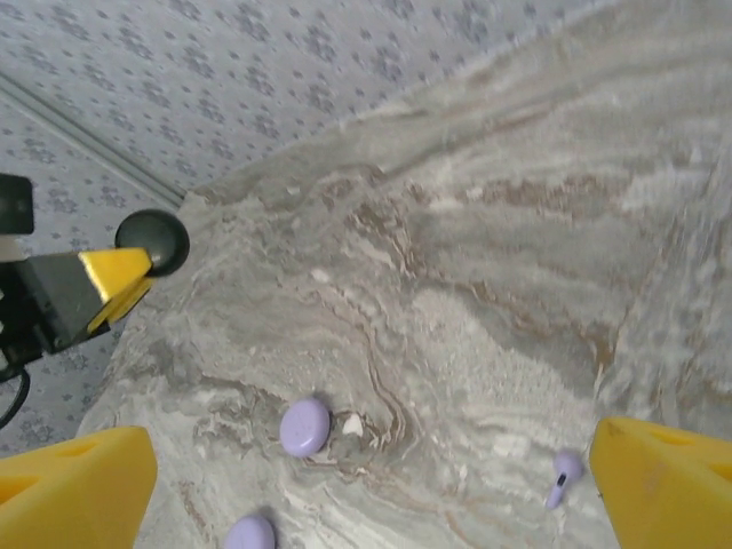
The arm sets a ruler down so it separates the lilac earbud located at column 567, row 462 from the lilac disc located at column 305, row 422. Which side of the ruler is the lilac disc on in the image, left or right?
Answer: Left
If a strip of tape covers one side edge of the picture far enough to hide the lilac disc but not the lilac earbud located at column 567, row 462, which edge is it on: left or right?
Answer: Left
